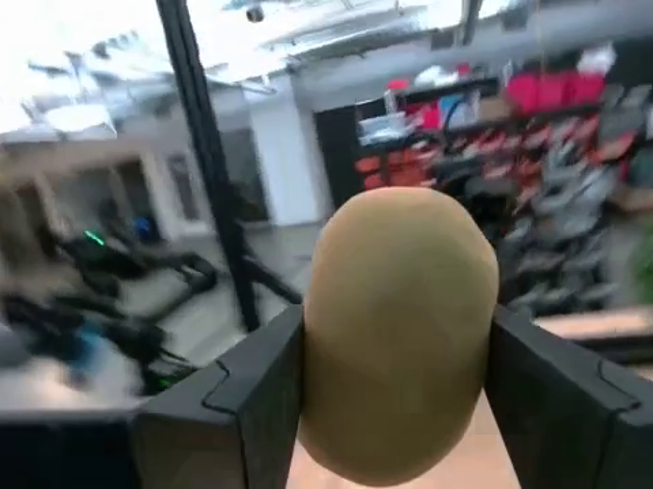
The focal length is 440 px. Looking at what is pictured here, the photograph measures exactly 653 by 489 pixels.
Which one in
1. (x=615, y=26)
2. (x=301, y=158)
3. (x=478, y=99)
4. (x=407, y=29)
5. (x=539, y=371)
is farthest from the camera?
(x=301, y=158)

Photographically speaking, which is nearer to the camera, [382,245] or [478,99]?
[382,245]

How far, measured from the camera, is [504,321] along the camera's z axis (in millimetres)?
91

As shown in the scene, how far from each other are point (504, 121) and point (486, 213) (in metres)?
1.871

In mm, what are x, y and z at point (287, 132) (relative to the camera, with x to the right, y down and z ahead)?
(-431, -1265, 4990)

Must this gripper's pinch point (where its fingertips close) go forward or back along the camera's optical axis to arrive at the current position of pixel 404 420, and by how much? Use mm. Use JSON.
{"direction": "back", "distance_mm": 22}

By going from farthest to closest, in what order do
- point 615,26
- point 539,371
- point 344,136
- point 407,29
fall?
1. point 344,136
2. point 407,29
3. point 615,26
4. point 539,371

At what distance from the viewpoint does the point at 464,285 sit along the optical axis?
84 mm

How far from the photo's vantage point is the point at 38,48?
408.5 centimetres

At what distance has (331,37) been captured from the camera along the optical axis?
436.1cm

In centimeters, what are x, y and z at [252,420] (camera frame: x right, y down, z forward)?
(-1.1, 2.6, 6.4)

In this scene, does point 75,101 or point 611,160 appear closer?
point 611,160

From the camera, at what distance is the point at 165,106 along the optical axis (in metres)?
4.599

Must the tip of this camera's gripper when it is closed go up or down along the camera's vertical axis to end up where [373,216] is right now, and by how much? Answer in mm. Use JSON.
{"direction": "up", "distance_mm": 25}

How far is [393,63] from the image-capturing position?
14.277 feet

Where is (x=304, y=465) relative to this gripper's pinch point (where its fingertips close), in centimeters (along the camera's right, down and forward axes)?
(-4.4, 26.9, 46.1)

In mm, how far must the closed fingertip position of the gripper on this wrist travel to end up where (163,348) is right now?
809

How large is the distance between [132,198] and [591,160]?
419.5 cm

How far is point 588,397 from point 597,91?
2436 millimetres

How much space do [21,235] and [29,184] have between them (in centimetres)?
49.5

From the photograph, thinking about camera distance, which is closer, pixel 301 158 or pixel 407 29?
pixel 407 29

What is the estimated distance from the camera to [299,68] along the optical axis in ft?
15.461

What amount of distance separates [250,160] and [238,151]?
172 mm

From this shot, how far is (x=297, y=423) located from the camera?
0.093 metres

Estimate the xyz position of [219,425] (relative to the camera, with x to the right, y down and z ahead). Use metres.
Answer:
(-0.013, 0.023, 0.055)

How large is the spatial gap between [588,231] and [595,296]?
0.334 metres

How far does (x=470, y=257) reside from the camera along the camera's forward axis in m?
0.086
